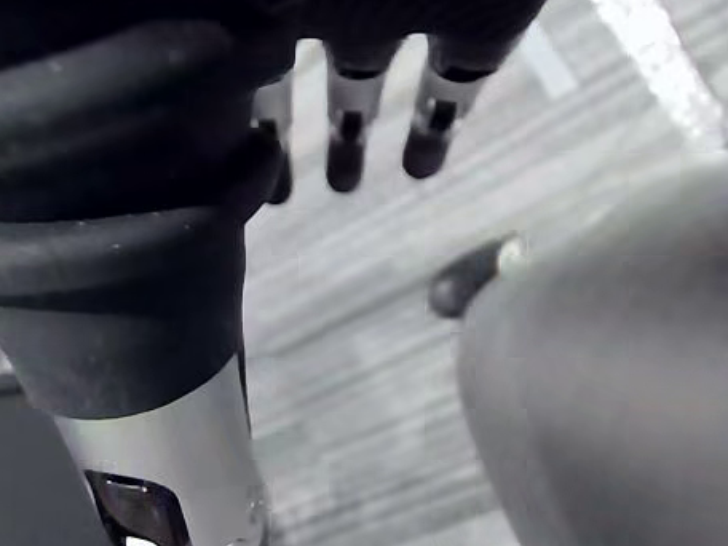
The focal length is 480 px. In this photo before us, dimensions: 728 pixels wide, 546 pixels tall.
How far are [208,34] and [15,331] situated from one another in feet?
0.144

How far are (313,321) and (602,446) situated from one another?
1.748 feet

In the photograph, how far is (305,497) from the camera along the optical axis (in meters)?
0.656

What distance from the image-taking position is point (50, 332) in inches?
2.27

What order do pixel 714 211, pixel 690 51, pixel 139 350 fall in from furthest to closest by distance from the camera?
1. pixel 690 51
2. pixel 714 211
3. pixel 139 350

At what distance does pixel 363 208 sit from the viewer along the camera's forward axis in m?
0.643

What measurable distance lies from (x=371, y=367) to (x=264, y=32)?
0.600m

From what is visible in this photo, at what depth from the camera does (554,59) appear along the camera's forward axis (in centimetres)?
59.3

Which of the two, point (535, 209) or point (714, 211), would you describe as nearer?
point (714, 211)

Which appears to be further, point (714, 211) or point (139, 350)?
point (714, 211)

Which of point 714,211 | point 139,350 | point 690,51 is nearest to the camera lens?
point 139,350

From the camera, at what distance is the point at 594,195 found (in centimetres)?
57.8

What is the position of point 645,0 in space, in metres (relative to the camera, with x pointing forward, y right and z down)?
(0.577, 0.318, -0.310)

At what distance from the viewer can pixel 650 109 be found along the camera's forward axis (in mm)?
570

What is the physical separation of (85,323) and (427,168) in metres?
0.163

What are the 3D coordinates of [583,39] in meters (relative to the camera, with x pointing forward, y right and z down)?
(0.588, 0.253, -0.274)

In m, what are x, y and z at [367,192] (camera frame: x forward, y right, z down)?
(0.643, 0.004, -0.107)

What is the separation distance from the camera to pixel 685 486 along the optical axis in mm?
126

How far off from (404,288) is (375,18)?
54.6 cm

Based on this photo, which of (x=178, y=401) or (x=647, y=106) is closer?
(x=178, y=401)

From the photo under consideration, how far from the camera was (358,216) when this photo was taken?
0.645 meters

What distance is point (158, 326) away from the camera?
6.2 centimetres

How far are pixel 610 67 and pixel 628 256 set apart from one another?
0.515 metres
